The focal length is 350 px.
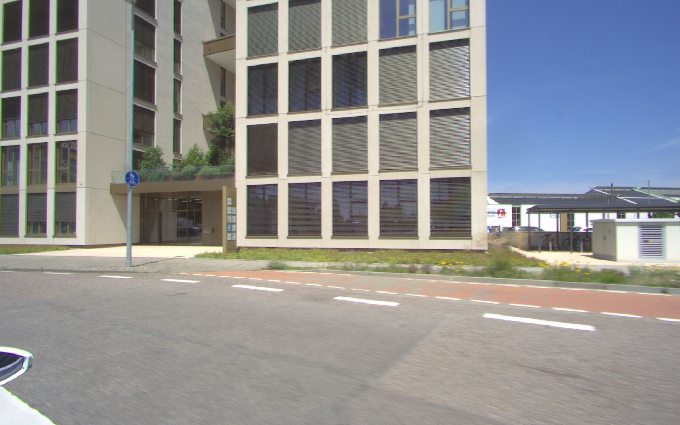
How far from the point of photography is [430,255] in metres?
16.2

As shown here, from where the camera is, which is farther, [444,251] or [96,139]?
[96,139]

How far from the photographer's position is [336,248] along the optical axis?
19594mm

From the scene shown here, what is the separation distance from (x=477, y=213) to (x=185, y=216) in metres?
26.0

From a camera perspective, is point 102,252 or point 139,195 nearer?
point 102,252

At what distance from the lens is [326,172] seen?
1990cm

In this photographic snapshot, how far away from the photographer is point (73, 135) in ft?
81.2

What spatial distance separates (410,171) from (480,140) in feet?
12.5

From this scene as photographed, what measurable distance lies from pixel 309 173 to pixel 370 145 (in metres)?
3.88

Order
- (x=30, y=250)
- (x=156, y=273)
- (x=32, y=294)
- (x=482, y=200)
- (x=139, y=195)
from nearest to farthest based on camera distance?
(x=32, y=294)
(x=156, y=273)
(x=482, y=200)
(x=30, y=250)
(x=139, y=195)

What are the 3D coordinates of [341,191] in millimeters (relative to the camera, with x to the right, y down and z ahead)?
(39, -1521, 20013)

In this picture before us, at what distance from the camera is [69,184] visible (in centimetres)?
2486

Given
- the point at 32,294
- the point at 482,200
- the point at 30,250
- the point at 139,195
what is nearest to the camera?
the point at 32,294

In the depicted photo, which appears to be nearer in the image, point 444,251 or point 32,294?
point 32,294

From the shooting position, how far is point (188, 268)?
12.8 metres

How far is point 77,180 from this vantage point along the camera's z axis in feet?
94.8

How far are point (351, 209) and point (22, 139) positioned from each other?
1014 inches

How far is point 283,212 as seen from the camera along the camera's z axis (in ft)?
67.3

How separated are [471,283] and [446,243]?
31.1ft

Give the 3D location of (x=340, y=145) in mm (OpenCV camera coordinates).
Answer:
(35, -4019, 19881)

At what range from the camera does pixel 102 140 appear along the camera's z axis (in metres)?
25.3

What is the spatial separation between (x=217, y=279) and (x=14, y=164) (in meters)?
28.3

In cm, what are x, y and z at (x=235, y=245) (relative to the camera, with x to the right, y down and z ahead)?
(-569, 140, 1886)
